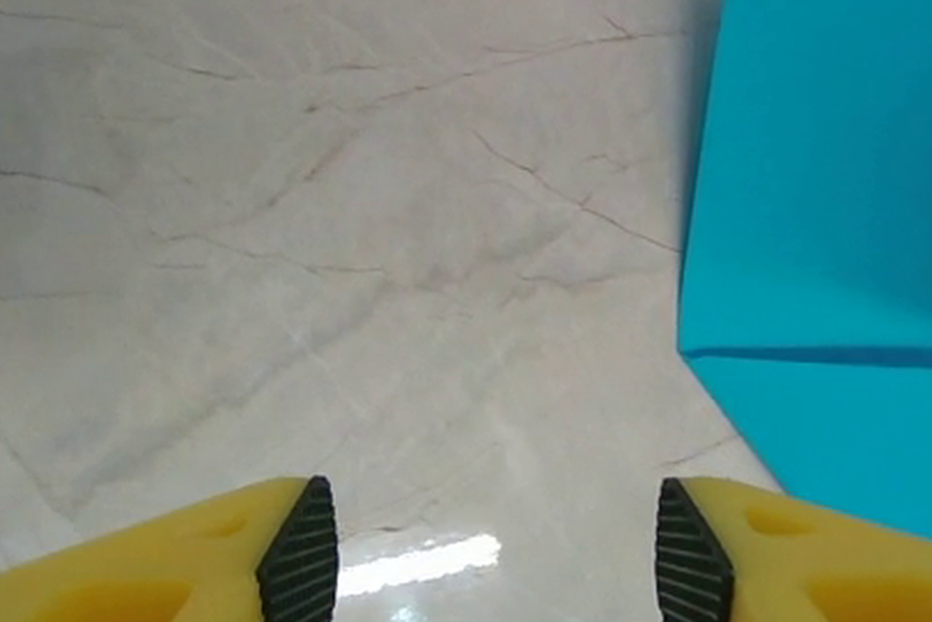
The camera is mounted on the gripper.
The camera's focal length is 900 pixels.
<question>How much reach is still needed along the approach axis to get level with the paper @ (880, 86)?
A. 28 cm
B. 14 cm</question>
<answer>B. 14 cm</answer>
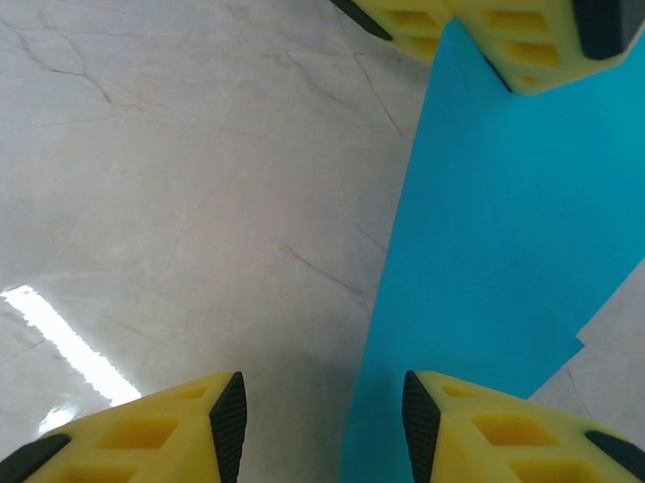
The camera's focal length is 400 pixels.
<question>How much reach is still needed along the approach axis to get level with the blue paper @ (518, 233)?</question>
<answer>4 cm</answer>
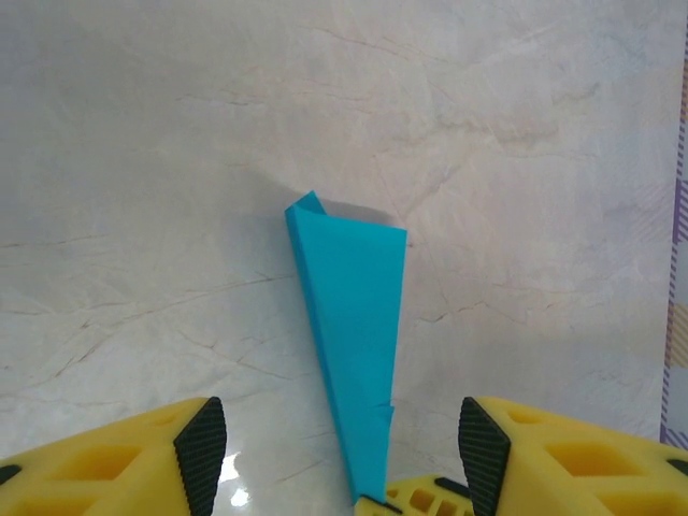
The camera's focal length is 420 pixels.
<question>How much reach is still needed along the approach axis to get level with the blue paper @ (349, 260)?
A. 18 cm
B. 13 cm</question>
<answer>B. 13 cm</answer>
